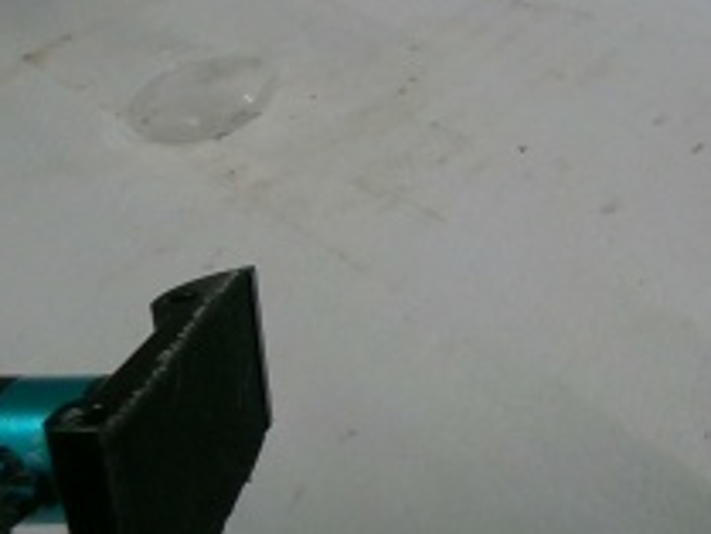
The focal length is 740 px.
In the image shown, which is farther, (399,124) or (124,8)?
(124,8)

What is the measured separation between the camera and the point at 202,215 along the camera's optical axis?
19.4 cm

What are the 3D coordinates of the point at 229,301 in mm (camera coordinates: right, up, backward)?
(-14, -4, -91)

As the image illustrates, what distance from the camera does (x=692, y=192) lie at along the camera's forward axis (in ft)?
0.546

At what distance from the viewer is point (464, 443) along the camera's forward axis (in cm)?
13.3

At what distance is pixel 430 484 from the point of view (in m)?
0.129

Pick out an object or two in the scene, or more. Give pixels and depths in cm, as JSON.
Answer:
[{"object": "cup", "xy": [192, 86], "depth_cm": 24.0}]

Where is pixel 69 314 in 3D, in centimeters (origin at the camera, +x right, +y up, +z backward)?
(-6.3, -1.1, -17.8)

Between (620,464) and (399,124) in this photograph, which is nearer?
(620,464)

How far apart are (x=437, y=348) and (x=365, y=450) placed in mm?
26

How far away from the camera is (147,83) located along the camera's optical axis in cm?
24.7

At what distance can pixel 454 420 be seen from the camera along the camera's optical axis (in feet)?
0.450

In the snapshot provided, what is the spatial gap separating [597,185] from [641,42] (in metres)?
0.069

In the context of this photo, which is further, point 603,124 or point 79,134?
point 79,134

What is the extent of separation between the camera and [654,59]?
0.683ft

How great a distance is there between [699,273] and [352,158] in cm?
9.4

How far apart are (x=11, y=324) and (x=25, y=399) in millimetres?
110

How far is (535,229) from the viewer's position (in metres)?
0.168
